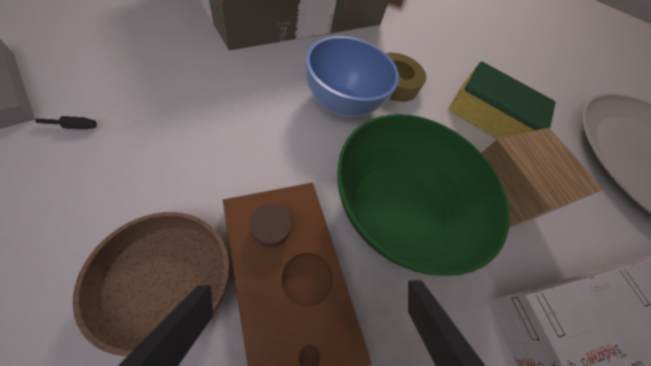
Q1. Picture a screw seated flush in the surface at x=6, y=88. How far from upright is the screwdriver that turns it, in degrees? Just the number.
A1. 1

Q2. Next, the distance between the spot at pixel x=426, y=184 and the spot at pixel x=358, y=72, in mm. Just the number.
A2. 139

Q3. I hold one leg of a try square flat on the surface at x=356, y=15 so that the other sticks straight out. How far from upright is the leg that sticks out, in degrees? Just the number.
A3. 90

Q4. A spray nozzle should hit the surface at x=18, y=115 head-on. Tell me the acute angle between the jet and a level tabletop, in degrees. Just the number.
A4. 0

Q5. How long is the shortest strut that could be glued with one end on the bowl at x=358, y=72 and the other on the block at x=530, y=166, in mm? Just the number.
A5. 91

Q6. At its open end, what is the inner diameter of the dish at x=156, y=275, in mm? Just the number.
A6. 73

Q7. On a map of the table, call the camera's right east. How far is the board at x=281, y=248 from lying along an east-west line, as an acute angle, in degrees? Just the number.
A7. 72

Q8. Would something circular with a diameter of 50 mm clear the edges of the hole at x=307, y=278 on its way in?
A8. no

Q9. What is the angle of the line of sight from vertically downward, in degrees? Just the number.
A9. 31

